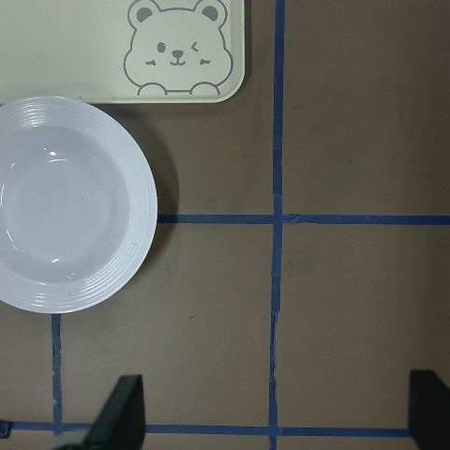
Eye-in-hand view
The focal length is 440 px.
How far must I translate sideways so my jaws align with the round plate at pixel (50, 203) (cm)? Number only. Positive means left. Answer: 22.1
How much should the hand move up or down, in its own frame, to line up with the round plate (cm)? Number only. Count down as positive. Answer: -4.6
Quick check: fingertips to the round plate, along the approach axis, how far (cm)? Number only. Answer: 32.1
